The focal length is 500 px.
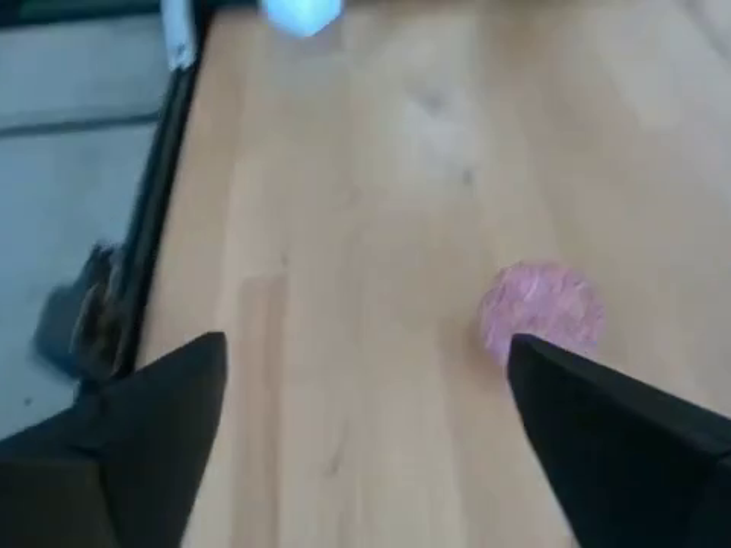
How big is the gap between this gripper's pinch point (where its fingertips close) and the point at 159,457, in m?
0.05

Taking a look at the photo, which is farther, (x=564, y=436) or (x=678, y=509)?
(x=564, y=436)

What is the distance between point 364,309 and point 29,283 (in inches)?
51.79

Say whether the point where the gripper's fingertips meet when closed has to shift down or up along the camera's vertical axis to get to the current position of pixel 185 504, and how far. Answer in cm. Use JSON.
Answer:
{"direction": "down", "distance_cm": 2.2}

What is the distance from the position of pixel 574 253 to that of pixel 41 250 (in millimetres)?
1452

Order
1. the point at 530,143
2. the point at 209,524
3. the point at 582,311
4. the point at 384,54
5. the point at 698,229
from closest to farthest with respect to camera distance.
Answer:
the point at 209,524
the point at 582,311
the point at 698,229
the point at 530,143
the point at 384,54

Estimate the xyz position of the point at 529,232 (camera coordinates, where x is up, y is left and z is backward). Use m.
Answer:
(0.029, -0.113, -0.352)

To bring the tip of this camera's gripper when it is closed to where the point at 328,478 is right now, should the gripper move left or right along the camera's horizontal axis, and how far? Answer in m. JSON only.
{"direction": "left", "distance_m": 0.022}

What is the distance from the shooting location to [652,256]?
1.108 ft

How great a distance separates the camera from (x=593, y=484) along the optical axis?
0.08 metres

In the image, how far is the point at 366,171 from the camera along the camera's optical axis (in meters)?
0.39

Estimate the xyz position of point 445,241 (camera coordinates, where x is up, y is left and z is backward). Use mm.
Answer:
(23, -55, -350)

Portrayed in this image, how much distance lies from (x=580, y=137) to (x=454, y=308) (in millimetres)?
192

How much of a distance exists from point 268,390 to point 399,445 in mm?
82

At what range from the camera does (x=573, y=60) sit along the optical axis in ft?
1.51

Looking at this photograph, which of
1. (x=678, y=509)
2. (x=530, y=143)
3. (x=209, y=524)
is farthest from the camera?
(x=530, y=143)

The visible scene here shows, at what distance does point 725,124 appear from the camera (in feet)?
1.33

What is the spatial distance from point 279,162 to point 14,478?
37.8cm

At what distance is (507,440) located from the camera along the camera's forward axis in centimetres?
27.3

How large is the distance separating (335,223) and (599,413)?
0.29 meters

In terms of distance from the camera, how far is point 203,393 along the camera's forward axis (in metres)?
0.09

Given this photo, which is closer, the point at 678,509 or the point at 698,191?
the point at 678,509

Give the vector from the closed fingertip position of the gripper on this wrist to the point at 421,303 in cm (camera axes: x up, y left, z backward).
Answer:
(-0.1, -3.3, -21.2)

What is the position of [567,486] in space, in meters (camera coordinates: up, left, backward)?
(-0.037, -0.035, -0.089)

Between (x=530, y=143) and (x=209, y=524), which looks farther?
(x=530, y=143)

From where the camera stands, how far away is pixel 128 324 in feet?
0.99

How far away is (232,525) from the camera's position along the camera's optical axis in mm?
251
